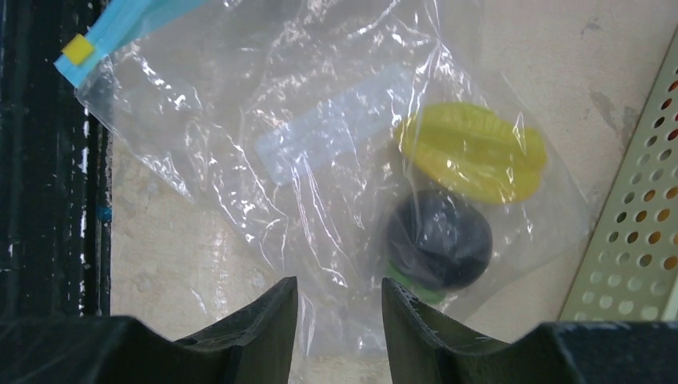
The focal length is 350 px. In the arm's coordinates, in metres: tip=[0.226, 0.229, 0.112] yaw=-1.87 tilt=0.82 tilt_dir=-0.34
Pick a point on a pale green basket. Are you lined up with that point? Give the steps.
Pale green basket: at (624, 290)
Where the gripper would land if lowered straight down: (333, 259)
Error right in the picture ≈ 0.172 m
Error up in the picture ≈ -0.015 m
Picture right, in the arm's axes = (cos(yaw), sin(yaw)) = (cos(-1.87), sin(-1.87)) = (-0.295, -0.956)
Picture up, in the arm's axes = (-sin(yaw), cos(yaw)) = (0.956, -0.295)
Move = error right × picture right + error up × picture up = 0.172 × (-0.295, -0.956) + (-0.015) × (0.956, -0.295) = (-0.065, -0.160) m
Goal = tip + move = (0.226, 0.229) + (-0.065, -0.160) = (0.161, 0.069) m
Length of the move = √((-0.065)² + (-0.160)²) = 0.173 m
Lined up (within 0.02 m)? 0.173 ≥ 0.02, so no
